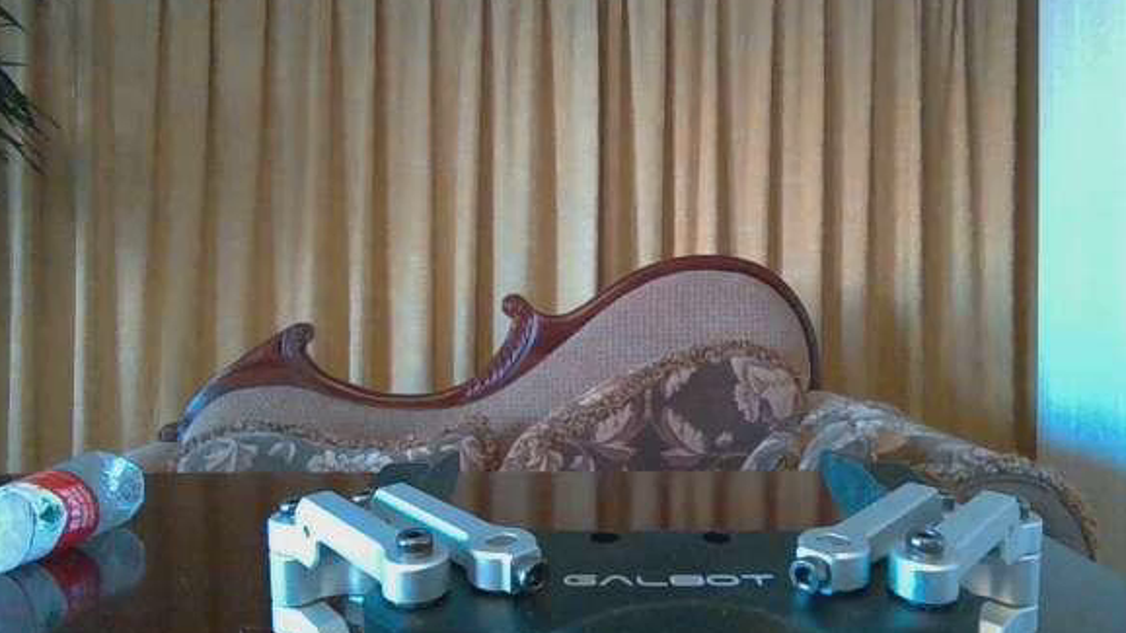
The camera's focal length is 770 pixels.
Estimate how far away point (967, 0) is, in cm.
268.0
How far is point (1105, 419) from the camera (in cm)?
195.4
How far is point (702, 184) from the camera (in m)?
2.61
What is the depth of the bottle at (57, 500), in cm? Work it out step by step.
Actual span: about 5.8 cm
Edge pixels: (46, 472), (74, 543)
Span in the image = sqrt((74 - 46)^2 + (543 - 472)^2) = 76 px
Depth = focal length * actual span / span in the image = 770 * 5.8 / 76 = 58.8 cm
